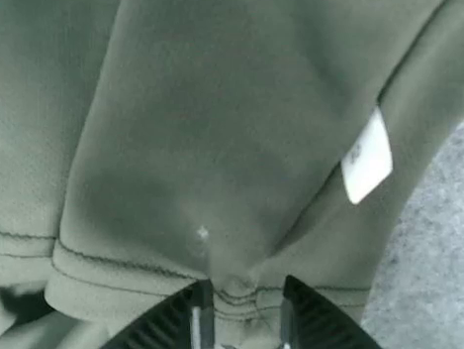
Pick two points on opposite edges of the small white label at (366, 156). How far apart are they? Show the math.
True size: about 1.2 cm
Edges: (352, 147), (391, 172)
Size in pixels = sqrt((391 - 352)^2 + (172 - 147)^2) = 46 px
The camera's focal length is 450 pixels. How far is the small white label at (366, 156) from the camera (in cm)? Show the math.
Distance = focal length * true size / size in pixels = 450 * 1.2 / 46 = 11.7 cm
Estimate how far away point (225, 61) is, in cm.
11.0
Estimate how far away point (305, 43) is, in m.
0.110
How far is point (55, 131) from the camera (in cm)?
11.5
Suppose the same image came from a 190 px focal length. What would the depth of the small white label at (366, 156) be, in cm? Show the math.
Distance = focal length * true size / size in pixels = 190 * 1.2 / 46 = 5.0 cm
